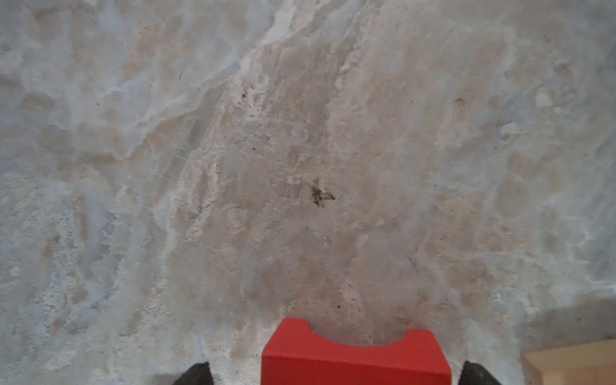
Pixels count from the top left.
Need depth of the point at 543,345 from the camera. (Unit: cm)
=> Roughly 10.3 centimeters from the viewpoint.
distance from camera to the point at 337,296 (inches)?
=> Close to 4.7 inches.
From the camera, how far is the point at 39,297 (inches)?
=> I'd say 5.8 inches.
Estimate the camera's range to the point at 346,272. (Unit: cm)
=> Its depth is about 11.9 centimeters.
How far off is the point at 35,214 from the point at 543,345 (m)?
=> ~0.226 meters
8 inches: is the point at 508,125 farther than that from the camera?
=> no
